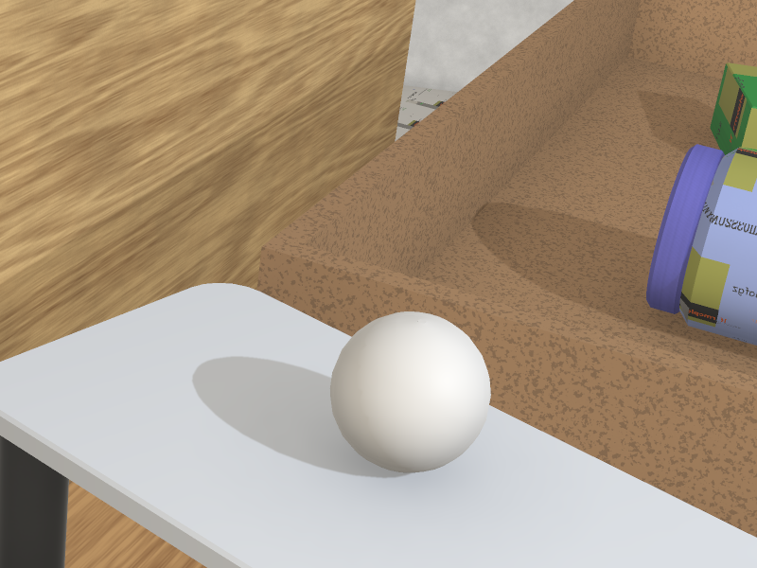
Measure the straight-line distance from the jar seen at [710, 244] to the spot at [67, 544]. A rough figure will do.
~0.29 m
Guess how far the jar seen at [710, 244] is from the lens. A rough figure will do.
~0.61 m
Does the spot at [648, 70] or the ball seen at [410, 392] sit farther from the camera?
The spot at [648, 70]
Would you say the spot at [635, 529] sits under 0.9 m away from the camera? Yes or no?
Yes
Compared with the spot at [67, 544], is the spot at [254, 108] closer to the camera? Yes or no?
No
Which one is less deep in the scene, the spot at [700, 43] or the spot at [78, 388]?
The spot at [78, 388]
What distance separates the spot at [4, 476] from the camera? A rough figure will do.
~0.41 m
